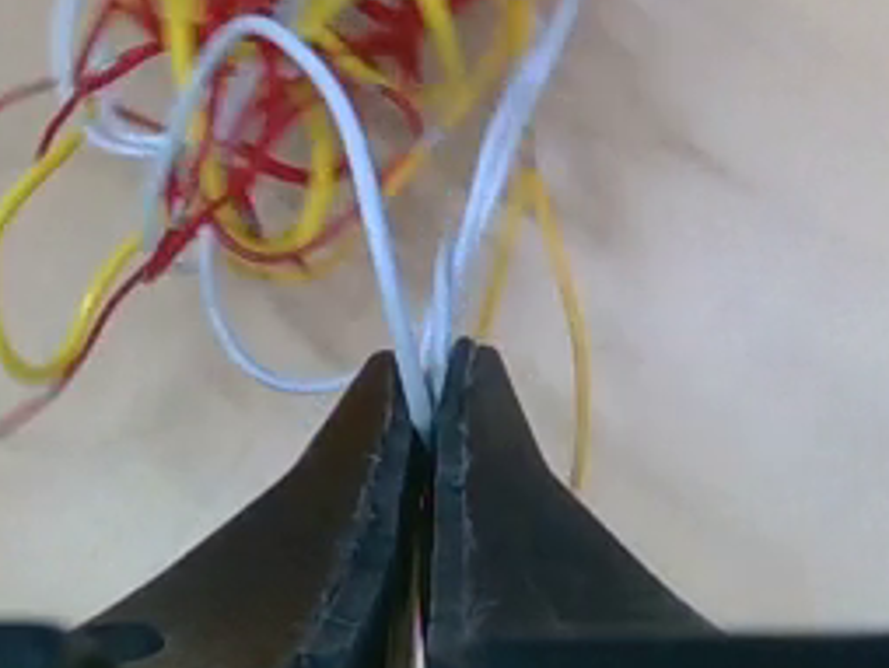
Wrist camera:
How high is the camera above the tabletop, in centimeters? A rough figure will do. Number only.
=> 23
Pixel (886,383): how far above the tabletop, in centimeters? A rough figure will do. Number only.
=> 0
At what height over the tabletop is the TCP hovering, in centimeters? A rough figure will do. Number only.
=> 9
